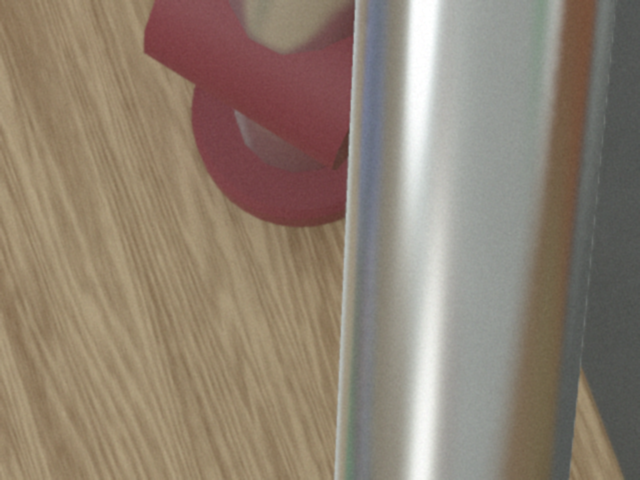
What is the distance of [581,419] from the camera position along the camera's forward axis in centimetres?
79.1

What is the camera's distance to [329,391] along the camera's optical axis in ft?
2.61

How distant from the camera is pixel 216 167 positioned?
30.58 inches

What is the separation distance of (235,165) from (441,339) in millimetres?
407

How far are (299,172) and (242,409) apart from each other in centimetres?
12.6

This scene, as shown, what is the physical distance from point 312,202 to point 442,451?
392 mm

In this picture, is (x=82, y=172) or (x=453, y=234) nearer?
(x=453, y=234)

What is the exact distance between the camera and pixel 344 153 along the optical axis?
63.6 centimetres

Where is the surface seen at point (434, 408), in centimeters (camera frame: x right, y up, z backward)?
(2.9, -4.2, -38.8)

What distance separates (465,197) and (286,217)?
0.41m

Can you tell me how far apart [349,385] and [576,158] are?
86 mm

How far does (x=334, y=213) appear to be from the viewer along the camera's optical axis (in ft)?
2.55

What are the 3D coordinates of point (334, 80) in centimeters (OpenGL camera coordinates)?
(0.6, 6.1, -59.4)

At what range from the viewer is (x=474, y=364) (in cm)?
38.3

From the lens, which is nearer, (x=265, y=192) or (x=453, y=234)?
(x=453, y=234)

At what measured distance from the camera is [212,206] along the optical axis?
2.655ft

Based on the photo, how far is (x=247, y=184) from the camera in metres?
0.78

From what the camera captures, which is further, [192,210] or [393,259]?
[192,210]

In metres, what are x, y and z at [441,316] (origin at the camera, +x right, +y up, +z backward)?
(0.030, -0.019, -0.379)

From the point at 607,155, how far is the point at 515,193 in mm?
1205

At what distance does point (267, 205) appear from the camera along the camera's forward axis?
30.47 inches
